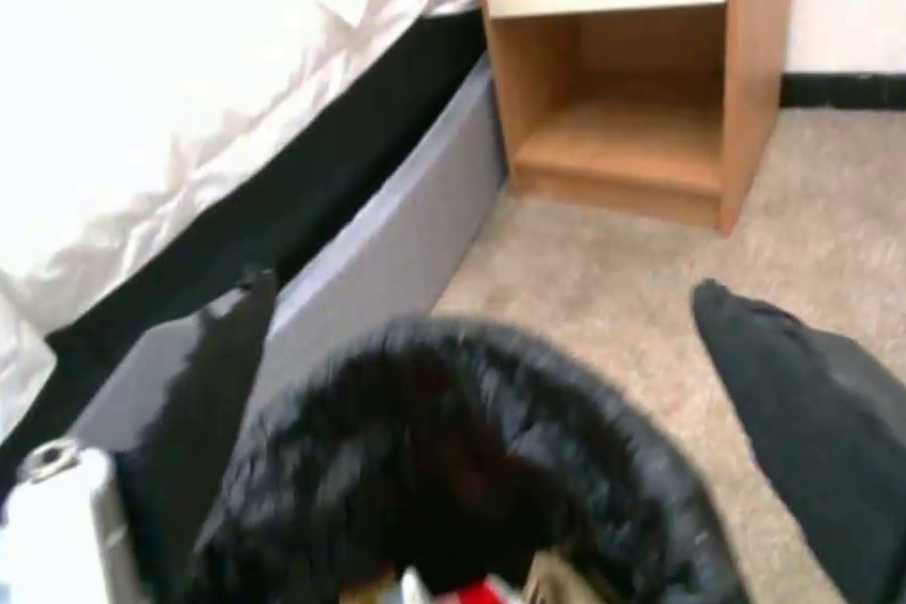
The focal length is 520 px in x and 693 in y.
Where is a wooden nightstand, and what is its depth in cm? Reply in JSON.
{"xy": [582, 8], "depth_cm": 77.1}
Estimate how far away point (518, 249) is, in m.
0.93
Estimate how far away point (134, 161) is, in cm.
52.8
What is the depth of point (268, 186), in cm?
68.4
